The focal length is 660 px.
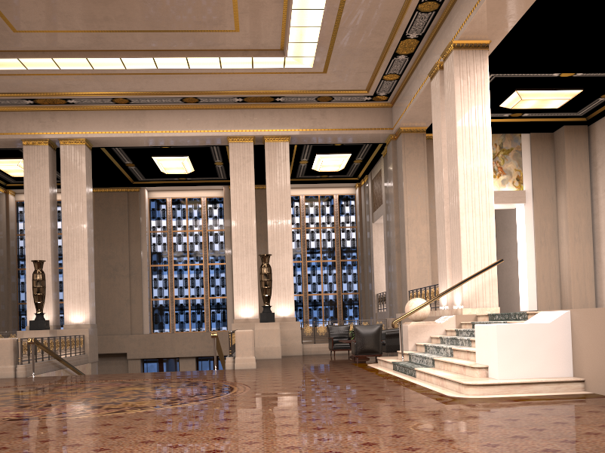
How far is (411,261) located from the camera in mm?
18707

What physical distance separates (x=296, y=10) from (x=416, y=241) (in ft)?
24.3

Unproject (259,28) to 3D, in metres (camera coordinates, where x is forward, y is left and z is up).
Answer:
(15.28, 0.94, 4.33)

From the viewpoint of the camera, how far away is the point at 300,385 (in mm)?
9489

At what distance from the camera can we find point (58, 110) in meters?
19.3

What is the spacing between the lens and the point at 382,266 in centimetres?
2419

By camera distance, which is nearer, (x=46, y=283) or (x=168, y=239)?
(x=46, y=283)

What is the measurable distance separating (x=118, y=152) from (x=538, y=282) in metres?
13.6

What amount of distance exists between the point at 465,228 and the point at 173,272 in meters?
15.7

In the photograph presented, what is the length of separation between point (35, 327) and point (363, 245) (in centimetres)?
1317

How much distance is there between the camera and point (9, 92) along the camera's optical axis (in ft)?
60.0

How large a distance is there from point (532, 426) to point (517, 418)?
1.52 feet

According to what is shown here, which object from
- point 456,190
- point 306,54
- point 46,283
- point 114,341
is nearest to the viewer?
point 456,190

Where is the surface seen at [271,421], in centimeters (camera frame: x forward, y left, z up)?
(602, 29, -181)

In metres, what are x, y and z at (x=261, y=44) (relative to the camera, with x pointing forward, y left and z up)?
(16.09, 0.95, 4.21)

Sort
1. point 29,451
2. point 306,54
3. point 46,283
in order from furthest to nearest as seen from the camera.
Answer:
point 46,283 > point 306,54 > point 29,451

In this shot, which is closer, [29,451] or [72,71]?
[29,451]

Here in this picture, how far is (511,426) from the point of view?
5.27m

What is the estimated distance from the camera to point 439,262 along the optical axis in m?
14.5

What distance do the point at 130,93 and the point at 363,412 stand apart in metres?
14.3

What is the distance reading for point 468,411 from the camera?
6.27 metres

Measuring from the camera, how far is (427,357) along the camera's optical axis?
34.5ft

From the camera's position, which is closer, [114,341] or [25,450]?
[25,450]
